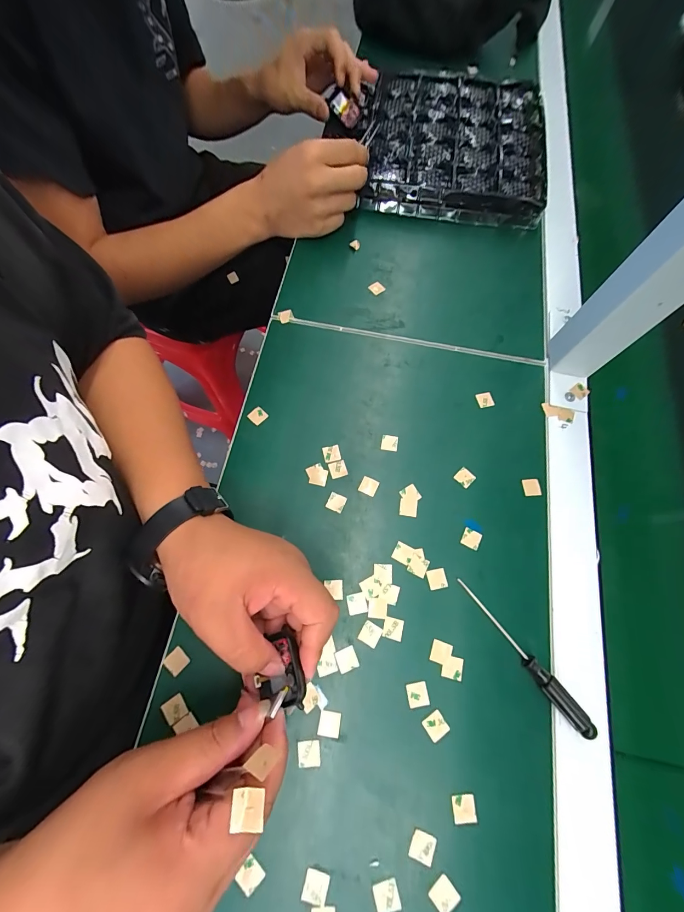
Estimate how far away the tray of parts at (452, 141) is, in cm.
46.8
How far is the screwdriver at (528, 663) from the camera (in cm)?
26.6
